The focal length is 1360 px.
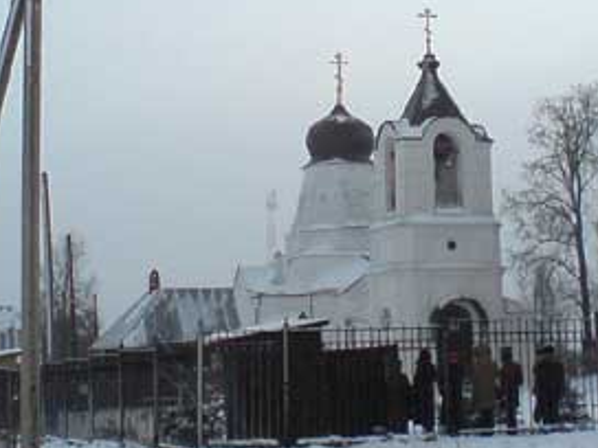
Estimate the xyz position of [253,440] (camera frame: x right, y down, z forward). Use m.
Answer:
(-0.63, 3.04, 19.44)

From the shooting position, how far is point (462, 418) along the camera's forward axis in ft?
68.6

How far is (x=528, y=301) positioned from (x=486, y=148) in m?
12.6

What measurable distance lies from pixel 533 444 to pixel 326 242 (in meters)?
32.3

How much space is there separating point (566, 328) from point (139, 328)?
146 ft

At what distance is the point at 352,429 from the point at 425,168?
73.4ft

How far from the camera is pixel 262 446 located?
754 inches

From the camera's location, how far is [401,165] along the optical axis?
1634 inches

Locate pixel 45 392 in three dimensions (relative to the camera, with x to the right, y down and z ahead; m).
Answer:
(-4.98, 3.28, 27.22)

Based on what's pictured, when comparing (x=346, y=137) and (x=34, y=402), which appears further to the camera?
(x=346, y=137)

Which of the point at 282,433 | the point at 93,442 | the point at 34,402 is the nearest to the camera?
the point at 34,402

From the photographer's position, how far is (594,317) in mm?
21822

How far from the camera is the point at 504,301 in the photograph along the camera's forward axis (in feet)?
143

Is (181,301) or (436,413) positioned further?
(181,301)

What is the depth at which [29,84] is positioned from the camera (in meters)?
16.4

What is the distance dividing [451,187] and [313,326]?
2352 centimetres

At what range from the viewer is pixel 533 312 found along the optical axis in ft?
141

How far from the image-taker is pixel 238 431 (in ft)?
65.0

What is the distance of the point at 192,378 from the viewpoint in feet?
66.5

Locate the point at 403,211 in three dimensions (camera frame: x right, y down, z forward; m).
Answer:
(3.20, -0.37, 41.51)

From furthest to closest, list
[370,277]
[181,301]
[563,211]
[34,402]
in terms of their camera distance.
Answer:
[181,301]
[563,211]
[370,277]
[34,402]

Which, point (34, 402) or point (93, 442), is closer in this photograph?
point (34, 402)

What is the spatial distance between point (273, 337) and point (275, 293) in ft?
103
